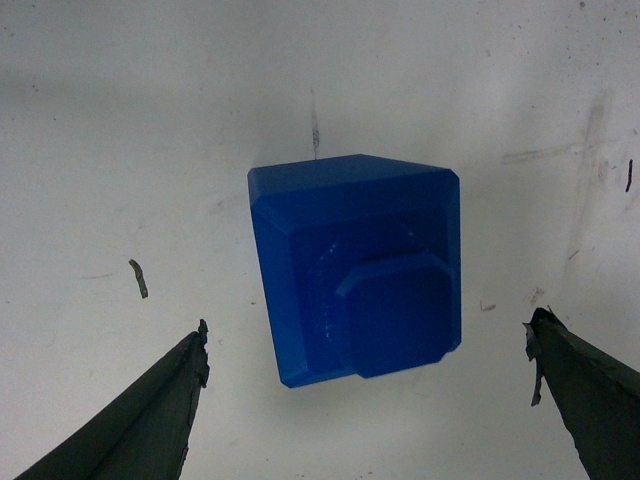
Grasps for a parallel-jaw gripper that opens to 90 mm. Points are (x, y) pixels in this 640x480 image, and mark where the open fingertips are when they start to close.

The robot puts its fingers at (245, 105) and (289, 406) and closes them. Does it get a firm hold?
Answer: Yes

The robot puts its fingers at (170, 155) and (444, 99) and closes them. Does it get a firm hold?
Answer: No

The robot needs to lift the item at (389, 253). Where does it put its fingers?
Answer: [[247, 391], [418, 106]]

